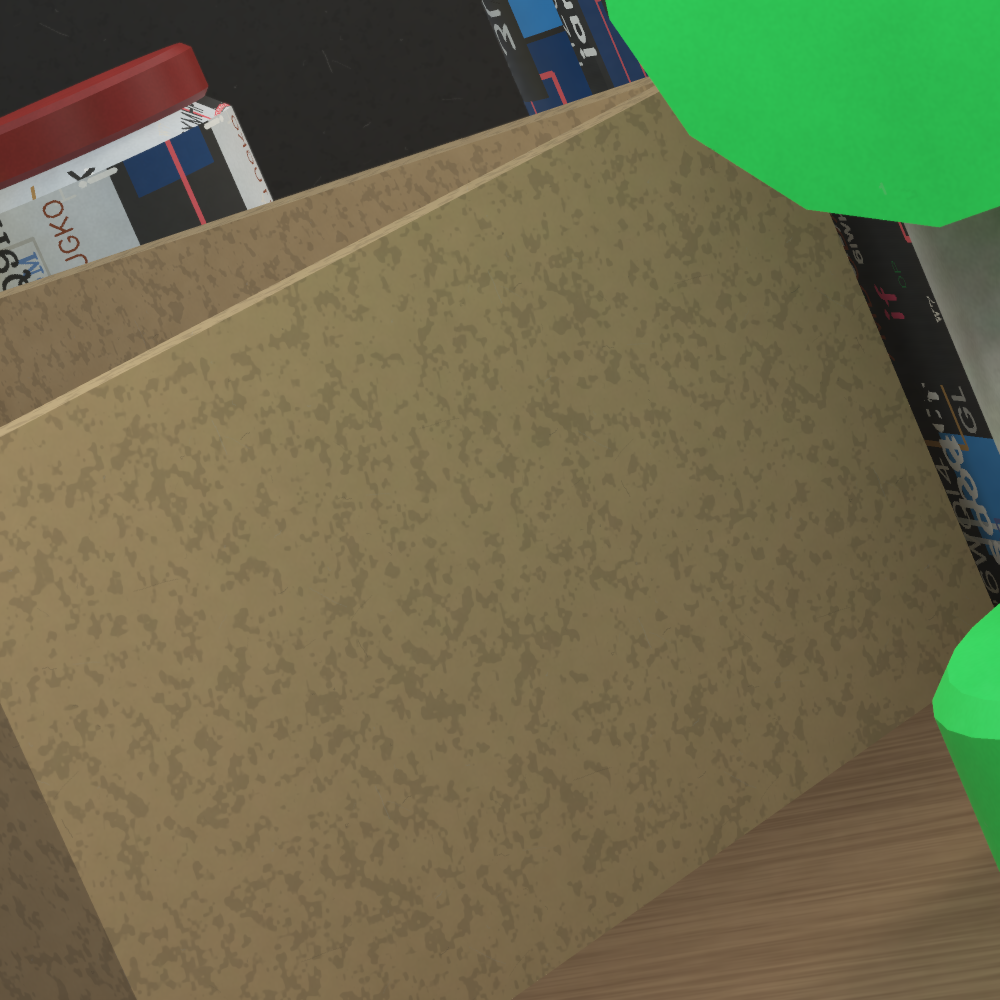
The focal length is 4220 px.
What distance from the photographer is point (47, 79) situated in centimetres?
363.2

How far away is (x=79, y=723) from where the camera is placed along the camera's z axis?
641 millimetres

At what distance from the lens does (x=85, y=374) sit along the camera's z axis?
0.915 m

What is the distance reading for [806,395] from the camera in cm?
74.6

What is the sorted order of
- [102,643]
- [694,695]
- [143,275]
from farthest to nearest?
[143,275], [694,695], [102,643]

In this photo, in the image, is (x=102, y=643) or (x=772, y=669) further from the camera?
(x=772, y=669)

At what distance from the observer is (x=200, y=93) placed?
1083 mm

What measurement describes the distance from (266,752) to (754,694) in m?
0.105

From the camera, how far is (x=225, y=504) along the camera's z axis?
0.664 m

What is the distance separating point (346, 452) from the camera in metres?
0.680

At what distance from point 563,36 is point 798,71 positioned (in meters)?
0.362

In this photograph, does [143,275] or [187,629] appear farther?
[143,275]

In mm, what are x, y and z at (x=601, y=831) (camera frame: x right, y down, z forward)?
(17, 55, 703)

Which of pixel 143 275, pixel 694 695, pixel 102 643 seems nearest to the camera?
pixel 102 643

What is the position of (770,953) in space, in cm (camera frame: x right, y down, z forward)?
(4.2, 7.0, 65.0)

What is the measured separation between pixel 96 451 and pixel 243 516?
1.13 inches

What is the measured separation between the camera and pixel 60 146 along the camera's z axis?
105.6cm

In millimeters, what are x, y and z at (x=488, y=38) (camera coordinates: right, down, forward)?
(-10, -400, 3653)

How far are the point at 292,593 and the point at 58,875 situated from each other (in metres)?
0.061

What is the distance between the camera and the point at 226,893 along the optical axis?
2.144 feet

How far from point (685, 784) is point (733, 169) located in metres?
0.110
